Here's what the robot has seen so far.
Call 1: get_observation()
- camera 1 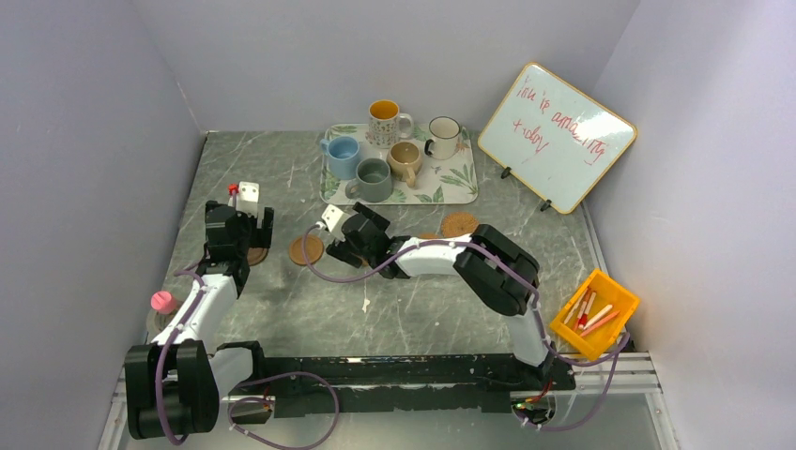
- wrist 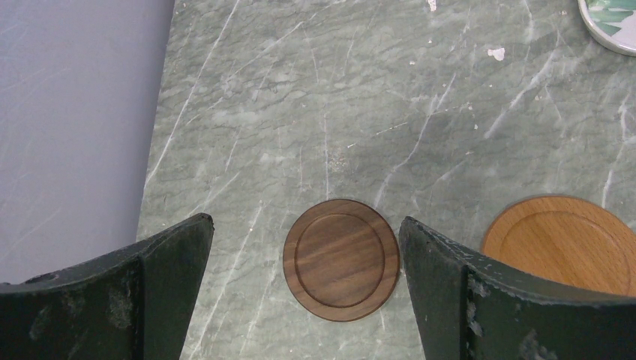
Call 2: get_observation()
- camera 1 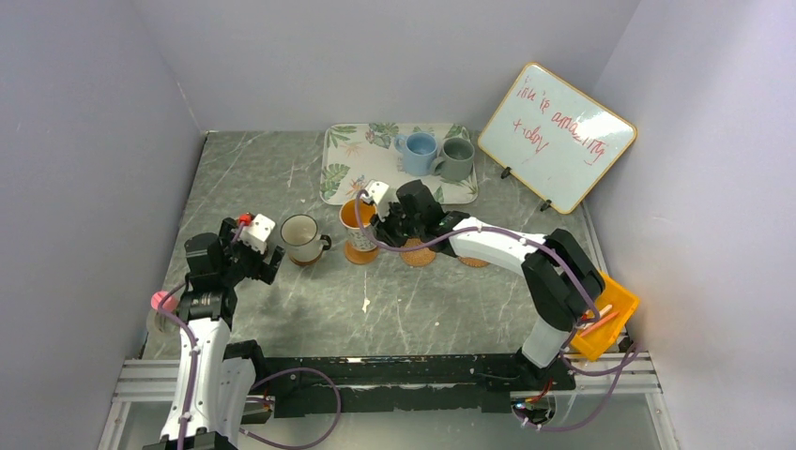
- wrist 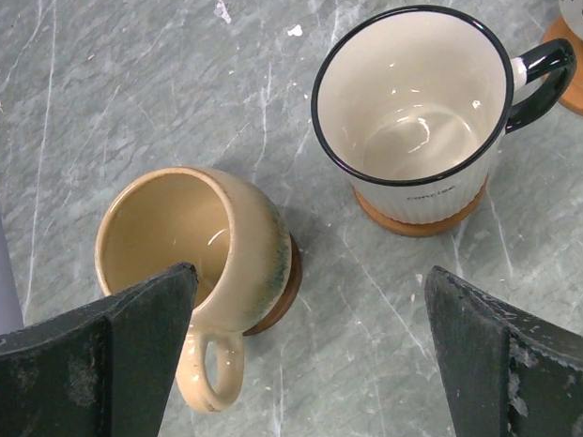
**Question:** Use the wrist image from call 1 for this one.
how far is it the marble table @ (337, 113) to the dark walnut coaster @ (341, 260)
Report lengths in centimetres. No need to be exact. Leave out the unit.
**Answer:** 12

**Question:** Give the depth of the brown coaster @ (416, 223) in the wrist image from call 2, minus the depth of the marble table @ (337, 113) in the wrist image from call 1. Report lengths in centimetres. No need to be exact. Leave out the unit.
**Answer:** -4

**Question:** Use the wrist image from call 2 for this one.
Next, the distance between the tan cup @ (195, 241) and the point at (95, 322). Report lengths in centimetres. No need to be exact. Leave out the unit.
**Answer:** 20

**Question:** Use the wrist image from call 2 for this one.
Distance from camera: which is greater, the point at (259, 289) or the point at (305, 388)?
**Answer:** point at (305, 388)

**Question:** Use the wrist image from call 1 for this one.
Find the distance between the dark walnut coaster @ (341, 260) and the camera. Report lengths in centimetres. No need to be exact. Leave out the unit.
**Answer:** 24

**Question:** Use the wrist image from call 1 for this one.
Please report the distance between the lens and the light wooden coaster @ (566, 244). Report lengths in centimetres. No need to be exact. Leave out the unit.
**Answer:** 20

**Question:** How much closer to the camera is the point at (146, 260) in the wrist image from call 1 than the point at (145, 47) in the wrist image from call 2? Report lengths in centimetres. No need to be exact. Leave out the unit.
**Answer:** 29

